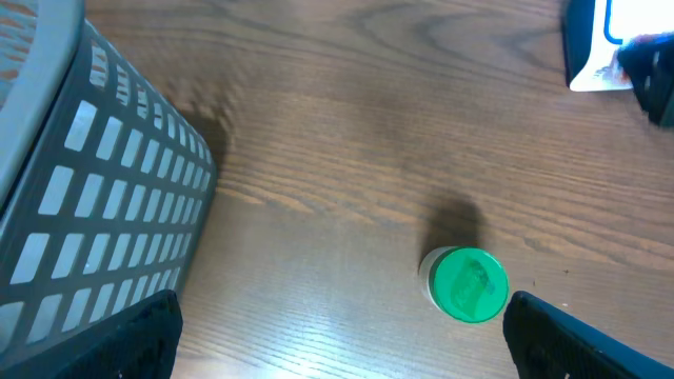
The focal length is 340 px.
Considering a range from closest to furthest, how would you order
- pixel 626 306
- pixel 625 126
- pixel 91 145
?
1. pixel 91 145
2. pixel 626 306
3. pixel 625 126

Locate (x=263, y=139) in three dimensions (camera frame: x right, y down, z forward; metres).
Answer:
(-0.093, -0.062, 0.421)

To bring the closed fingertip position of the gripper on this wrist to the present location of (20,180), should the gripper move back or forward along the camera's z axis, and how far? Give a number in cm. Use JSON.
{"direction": "forward", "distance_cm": 4.5}

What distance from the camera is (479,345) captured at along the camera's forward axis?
36.9 cm

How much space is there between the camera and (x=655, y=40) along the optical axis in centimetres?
29.2

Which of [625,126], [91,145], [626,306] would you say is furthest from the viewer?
[625,126]

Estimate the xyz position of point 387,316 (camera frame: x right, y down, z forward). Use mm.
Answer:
(53, 141, 380)

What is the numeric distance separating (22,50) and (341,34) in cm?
32.2

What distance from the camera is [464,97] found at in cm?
41.2

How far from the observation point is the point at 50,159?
157 mm

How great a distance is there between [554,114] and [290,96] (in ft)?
1.046

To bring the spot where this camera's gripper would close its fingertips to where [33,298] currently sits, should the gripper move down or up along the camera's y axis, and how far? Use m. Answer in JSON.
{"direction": "down", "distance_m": 0.023}

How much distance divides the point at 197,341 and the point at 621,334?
1.526 ft

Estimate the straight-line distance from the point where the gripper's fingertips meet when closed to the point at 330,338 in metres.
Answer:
0.314

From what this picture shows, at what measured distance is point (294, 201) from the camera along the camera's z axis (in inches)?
16.00

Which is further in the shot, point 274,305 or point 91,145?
point 274,305

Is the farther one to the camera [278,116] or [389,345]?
[278,116]

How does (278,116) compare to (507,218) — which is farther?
(278,116)

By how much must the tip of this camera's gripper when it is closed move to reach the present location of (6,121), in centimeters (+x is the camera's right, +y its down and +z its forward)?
(-13.1, -6.1, 3.9)

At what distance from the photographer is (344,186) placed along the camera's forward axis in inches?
15.96

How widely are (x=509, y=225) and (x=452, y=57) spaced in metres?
0.214

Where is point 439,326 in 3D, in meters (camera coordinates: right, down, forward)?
(0.110, 0.151, 0.375)

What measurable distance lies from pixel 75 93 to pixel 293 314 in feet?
0.992

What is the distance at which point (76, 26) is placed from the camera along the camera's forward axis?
0.469ft

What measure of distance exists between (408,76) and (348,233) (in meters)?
0.206

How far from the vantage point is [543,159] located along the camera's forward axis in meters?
0.395

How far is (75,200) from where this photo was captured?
0.186m
